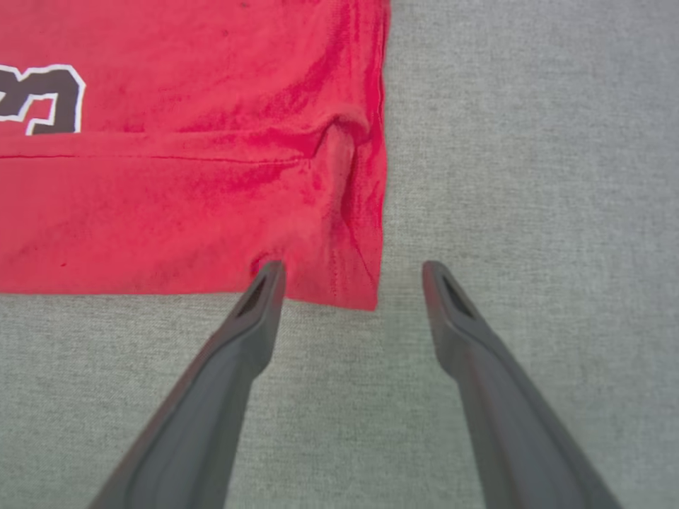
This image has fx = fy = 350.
checking depth order, the bare grey bench located at (604, 177) or the surface at (266, 351) nearer the camera? Tell me briefly. The surface at (266, 351).
checking depth order, the surface at (314, 208) or the surface at (136, 49) nearer the camera? Tell me briefly. The surface at (314, 208).
Give the depth of the surface at (204, 89) relative to the camera. Answer in a sentence. The camera is 16.4 cm from the surface at (204, 89).
Work out how far the surface at (496, 33) is from the camera's viewpoint. Tell me briefly. About 16.8 cm from the camera.
Give me the range from the camera to the surface at (369, 353). Tell me briefly. About 14.6 cm from the camera.
Tell me how far into the scene the surface at (207, 321) sits, measured from the camera. Tell me briefly. Looks like 15.0 cm.
